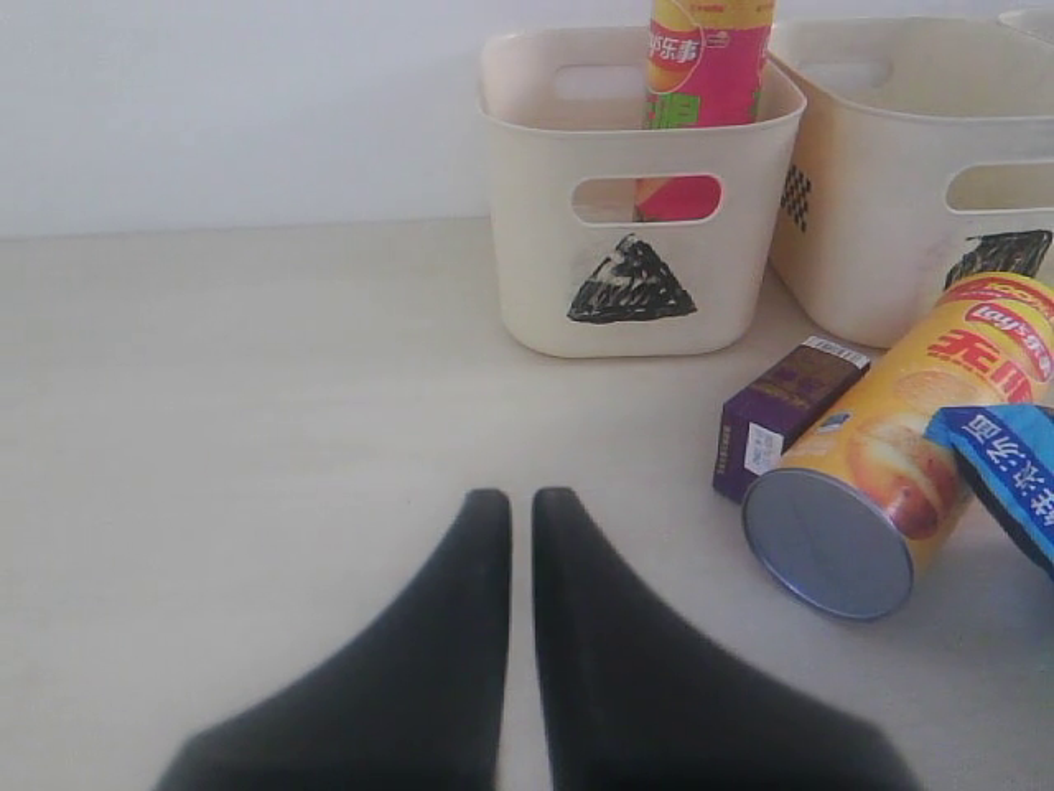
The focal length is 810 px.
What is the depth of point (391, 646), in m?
0.07
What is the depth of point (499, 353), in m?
0.50
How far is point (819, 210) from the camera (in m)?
0.48
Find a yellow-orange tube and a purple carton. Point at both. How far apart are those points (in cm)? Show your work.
Yellow-orange tube: at (898, 462), depth ~ 31.4 cm
Purple carton: at (781, 412), depth ~ 36.1 cm
Gap in the image plane ~ 3.4 cm
Depth gap = 36.1 - 31.4 = 4.7 cm
Straight-line distance = sqrt(gap in the image plane**2 + depth gap**2) = sqrt(3.4**2 + 4.7**2) = 5.8 cm
